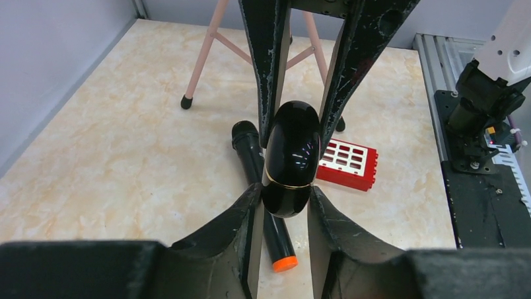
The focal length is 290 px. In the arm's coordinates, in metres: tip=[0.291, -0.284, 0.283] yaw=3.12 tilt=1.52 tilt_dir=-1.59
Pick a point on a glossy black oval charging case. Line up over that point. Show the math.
Glossy black oval charging case: at (290, 158)
Where the gripper would land: (288, 298)
Error right in the picture ≈ 0.003 m
Error up in the picture ≈ -0.007 m, after correcting for the viewing angle (in raw pixels, the point is above the landing spot)
Picture right, in the arm's axes = (cos(yaw), sin(yaw)) = (cos(3.12), sin(3.12)) = (-1.000, 0.022)
Picture up, in the arm's axes = (-sin(yaw), cos(yaw)) = (-0.022, -1.000)
Move = error right * picture right + error up * picture up = 0.003 * (-1.000, 0.022) + (-0.007) * (-0.022, -1.000) = (-0.003, 0.007) m
Goal = tip + move = (0.291, -0.284) + (-0.003, 0.007) = (0.288, -0.277) m
Distance to move = sqrt((-0.003)^2 + 0.007^2) = 0.008 m
Lined up already (within 0.02 m)? 0.008 < 0.02, so yes
